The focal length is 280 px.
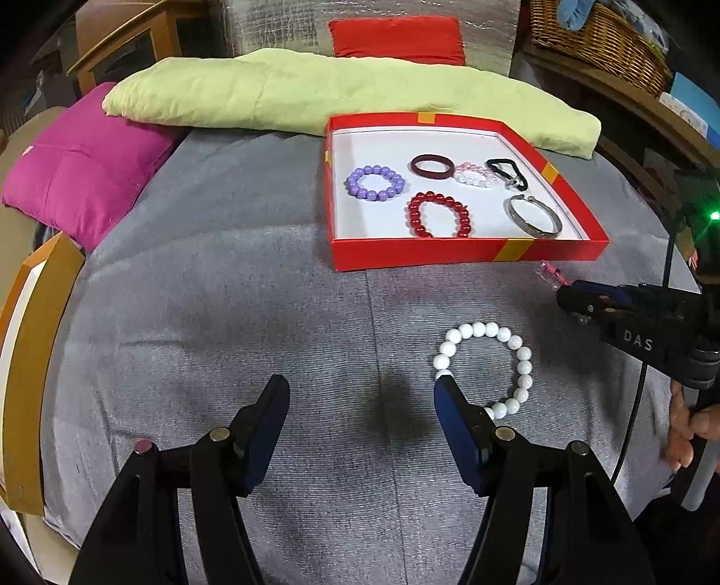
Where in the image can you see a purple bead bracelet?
(375, 183)

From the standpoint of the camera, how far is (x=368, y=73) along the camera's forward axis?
0.316 metres

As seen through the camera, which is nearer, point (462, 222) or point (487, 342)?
point (487, 342)

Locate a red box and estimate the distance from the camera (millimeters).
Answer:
(405, 257), 188 millimeters

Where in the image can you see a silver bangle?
(535,217)

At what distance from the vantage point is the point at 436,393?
0.374 feet

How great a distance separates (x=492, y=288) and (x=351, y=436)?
14.0 cm

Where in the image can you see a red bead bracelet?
(440, 221)

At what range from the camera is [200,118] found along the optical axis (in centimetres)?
27.4

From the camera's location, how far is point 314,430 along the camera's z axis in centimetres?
13.8

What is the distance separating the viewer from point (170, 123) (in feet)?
0.878

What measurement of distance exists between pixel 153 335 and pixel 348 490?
17.6cm

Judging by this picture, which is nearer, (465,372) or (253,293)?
(465,372)

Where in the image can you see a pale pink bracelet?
(474, 174)

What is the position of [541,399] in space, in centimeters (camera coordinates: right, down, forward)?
(11.4, 5.7, 13.9)

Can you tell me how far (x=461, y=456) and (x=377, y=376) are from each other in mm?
81

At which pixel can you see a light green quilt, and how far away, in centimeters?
(314, 90), 28.3 centimeters

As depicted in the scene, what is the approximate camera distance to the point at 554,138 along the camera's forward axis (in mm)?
320

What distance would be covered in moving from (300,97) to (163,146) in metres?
0.246

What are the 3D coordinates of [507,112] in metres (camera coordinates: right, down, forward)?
(0.245, -0.324, 0.320)

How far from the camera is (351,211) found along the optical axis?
228 millimetres

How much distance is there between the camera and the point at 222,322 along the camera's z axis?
17.4 centimetres

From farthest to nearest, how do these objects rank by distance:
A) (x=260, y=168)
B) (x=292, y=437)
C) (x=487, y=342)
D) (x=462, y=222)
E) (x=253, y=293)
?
(x=260, y=168), (x=462, y=222), (x=253, y=293), (x=487, y=342), (x=292, y=437)
